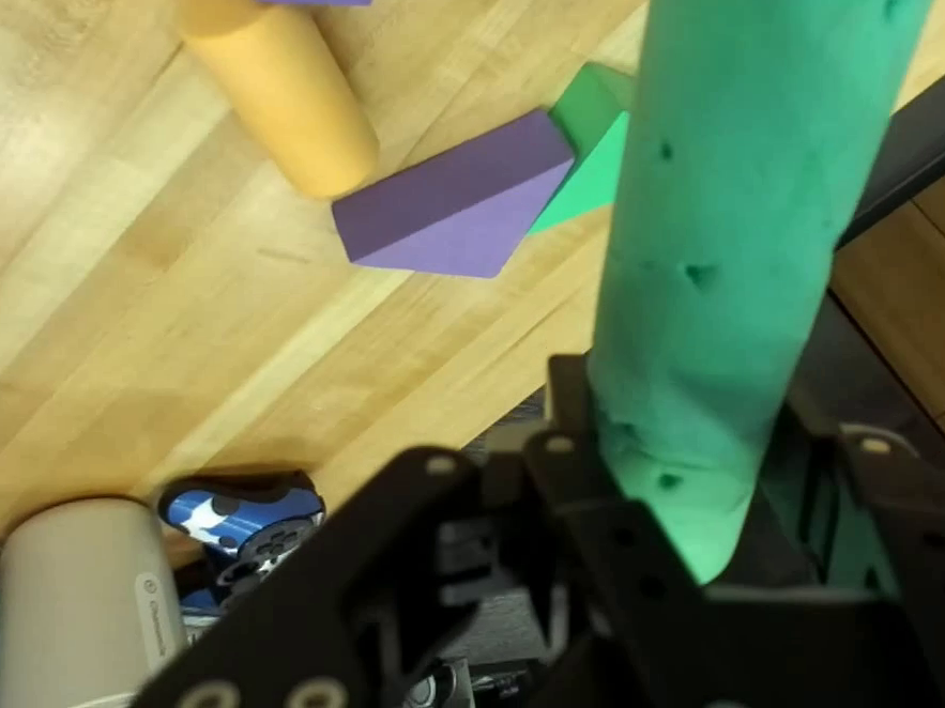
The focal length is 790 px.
- If a cursor moved straight across the picture from left to right, would it pass the long green cylinder at 789,14 before the purple block at 441,219?
- no
- If I put my fingers on the left side of the long green cylinder at 789,14, from the camera's view, are they between the long green cylinder at 789,14 and the tan cylinder at 256,41?
- yes
- Would a gripper moving from the tan cylinder at 256,41 to the purple block at 441,219 need to go rightward in the frame?
- yes
- For a loop over y counting down from height-1 in top-left-origin pixel coordinates, which is reached first, the tan cylinder at 256,41 or the purple block at 441,219?
- the purple block
- Would it be correct to say the long green cylinder at 789,14 sits farther from the lens than the purple block at 441,219?
- no
